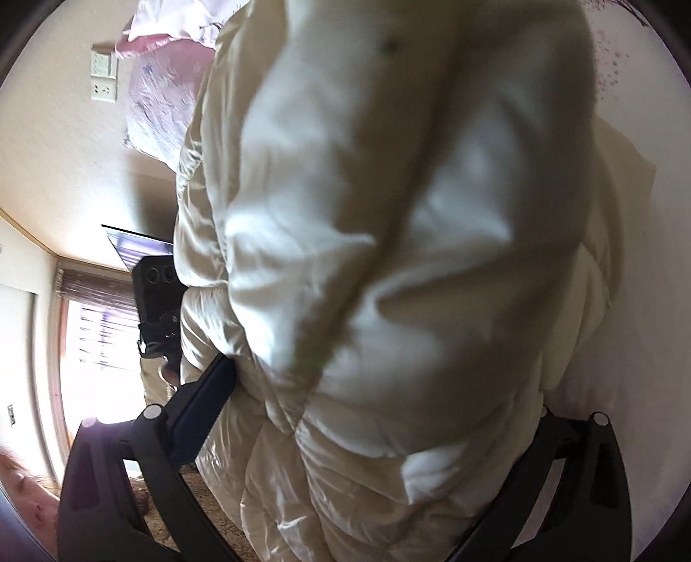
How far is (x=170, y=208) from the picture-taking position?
0.820 m

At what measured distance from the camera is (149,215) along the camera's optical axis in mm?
822

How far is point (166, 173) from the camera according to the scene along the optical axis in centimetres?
66.1

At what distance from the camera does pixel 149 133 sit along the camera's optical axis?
34.9cm

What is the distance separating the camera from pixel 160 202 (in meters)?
0.781

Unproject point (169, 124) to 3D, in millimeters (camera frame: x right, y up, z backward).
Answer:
(-308, 280, -330)

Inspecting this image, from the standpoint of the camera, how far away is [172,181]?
27.62 inches

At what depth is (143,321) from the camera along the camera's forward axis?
0.743 feet

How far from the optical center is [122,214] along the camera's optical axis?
777 mm

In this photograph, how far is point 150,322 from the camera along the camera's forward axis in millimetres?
227
